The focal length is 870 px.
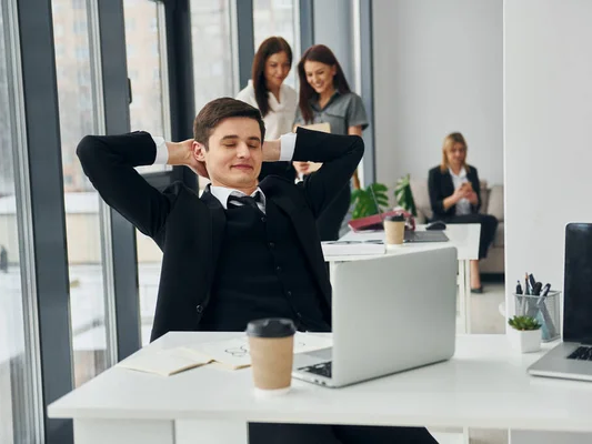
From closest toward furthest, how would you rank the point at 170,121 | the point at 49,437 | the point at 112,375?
the point at 112,375, the point at 49,437, the point at 170,121

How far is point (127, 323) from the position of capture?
3.44 metres

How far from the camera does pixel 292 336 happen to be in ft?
4.54

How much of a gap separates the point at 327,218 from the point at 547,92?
7.26 feet

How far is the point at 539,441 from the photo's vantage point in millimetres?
1957

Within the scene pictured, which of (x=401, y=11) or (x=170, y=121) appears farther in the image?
(x=401, y=11)

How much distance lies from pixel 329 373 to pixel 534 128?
1112 mm

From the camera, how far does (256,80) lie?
4.12 meters

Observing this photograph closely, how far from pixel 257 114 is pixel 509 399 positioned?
1150 mm

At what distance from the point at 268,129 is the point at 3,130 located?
1.98 m

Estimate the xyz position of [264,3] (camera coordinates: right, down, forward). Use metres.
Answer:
(-0.18, -1.27, 5.06)

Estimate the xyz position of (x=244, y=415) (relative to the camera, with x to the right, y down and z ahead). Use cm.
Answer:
(-8, 30, 133)

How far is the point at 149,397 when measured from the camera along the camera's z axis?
55.8 inches

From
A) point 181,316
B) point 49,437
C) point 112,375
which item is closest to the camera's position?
point 112,375

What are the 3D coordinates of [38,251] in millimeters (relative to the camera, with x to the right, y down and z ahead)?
(-782, 89, 2647)

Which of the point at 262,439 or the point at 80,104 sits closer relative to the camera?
the point at 262,439

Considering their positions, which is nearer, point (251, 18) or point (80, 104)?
point (80, 104)

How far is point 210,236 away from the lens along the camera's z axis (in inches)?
83.9

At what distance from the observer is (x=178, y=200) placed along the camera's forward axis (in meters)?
2.16

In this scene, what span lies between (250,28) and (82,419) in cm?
342

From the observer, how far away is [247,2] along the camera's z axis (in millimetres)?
4523

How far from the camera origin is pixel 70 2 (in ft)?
9.76

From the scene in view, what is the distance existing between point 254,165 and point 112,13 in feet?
4.23
